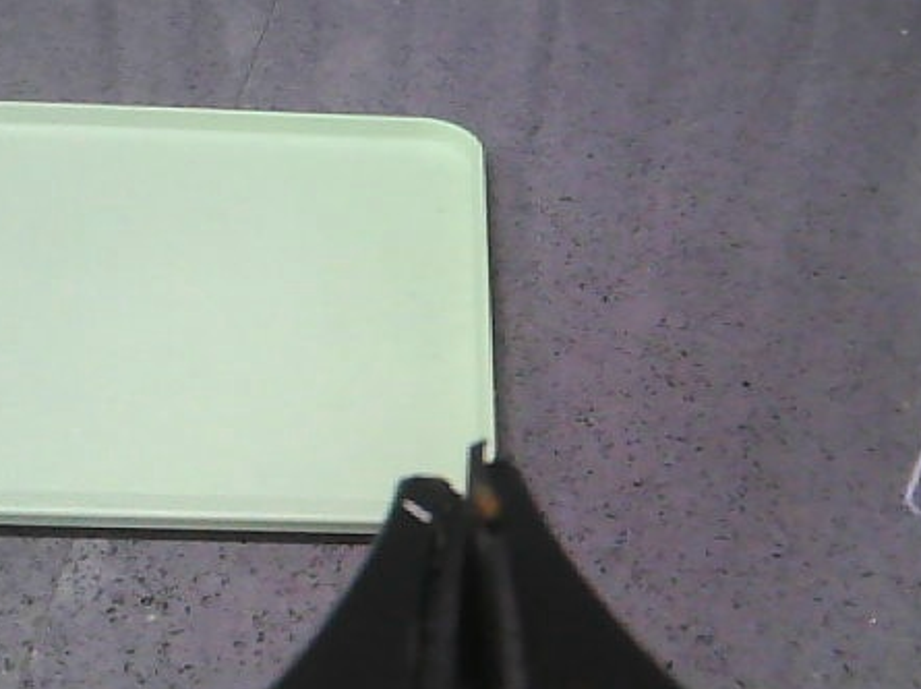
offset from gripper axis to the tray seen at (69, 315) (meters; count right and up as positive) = [-0.154, -0.089]
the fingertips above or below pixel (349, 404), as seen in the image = below
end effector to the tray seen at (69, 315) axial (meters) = 0.277
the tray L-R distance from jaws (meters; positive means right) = -0.154
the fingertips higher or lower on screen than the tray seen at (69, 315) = lower
